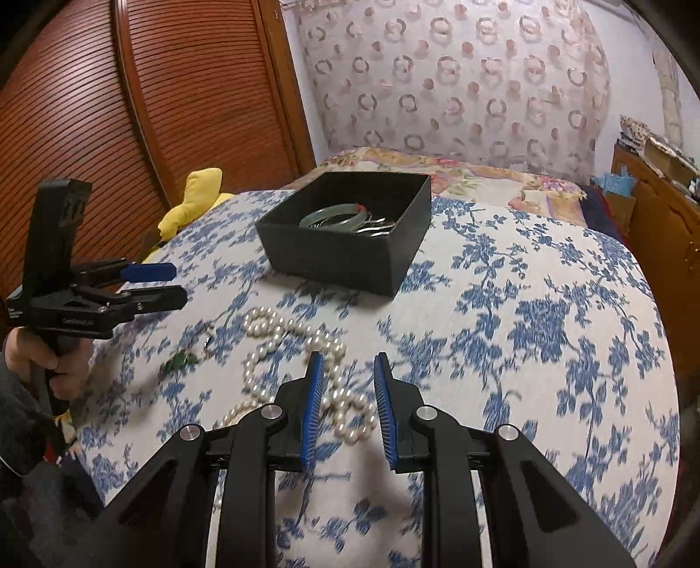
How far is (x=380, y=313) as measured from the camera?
0.20 metres

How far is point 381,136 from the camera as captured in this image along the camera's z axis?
1873mm

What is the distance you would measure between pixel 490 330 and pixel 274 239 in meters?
0.19

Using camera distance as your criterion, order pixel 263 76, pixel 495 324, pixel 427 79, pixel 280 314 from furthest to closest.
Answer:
pixel 427 79 > pixel 263 76 > pixel 280 314 > pixel 495 324

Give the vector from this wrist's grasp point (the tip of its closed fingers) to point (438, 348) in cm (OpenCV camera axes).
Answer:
(5.9, 0.0, 4.3)

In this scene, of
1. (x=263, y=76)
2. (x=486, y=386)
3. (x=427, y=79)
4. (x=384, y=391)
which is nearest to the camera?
(x=384, y=391)

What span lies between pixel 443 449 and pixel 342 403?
96 millimetres

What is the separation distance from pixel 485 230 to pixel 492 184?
94.1cm

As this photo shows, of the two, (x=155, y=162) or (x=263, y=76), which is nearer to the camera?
(x=155, y=162)

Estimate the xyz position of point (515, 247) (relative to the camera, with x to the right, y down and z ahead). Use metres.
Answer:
(0.168, -0.048, 0.233)

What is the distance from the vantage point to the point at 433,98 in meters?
1.49

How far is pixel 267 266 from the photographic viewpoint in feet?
0.91

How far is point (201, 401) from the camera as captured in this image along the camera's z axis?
0.554 feet

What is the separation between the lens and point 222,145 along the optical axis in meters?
0.88

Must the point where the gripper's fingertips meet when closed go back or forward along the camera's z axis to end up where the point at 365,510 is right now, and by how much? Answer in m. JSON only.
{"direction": "back", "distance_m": 0.023}

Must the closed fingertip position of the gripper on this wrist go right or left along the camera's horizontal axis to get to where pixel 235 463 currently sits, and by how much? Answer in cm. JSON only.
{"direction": "left", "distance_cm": 3.0}

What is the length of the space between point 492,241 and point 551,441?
0.20 meters

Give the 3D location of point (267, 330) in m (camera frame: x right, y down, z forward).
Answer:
(-0.064, 0.029, 0.206)

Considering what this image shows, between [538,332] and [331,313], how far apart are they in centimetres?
16.2

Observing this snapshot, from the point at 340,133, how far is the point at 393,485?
2.39m

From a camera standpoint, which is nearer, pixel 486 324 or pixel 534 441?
pixel 534 441

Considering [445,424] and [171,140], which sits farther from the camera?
[171,140]

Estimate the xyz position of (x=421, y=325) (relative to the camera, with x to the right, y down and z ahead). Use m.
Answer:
(0.052, 0.022, 0.189)

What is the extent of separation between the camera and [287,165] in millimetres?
1259

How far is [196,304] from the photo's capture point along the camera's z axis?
0.25 metres

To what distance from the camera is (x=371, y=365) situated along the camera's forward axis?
173 mm

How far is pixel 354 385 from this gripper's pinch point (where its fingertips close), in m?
0.04
